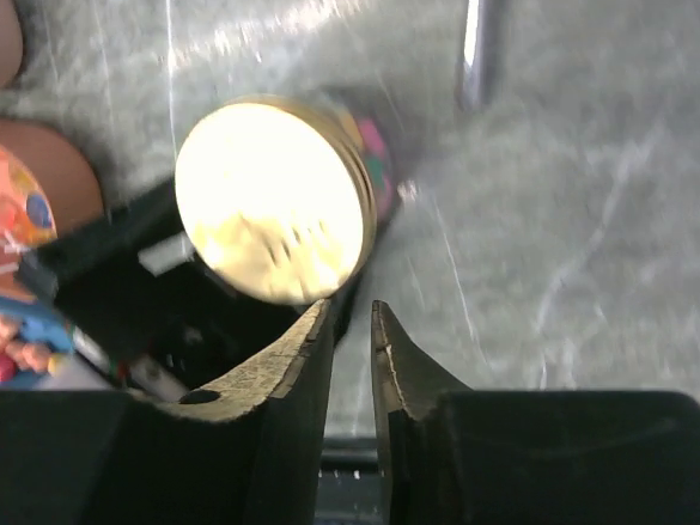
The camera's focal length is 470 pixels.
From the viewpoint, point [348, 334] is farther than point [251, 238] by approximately ninety-six millimetres.
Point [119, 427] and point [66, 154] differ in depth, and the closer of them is point [119, 427].
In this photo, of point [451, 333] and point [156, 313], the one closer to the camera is point [156, 313].
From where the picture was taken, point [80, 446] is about thirty-four millimetres away.
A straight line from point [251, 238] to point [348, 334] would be one hundred eighteen millimetres long.
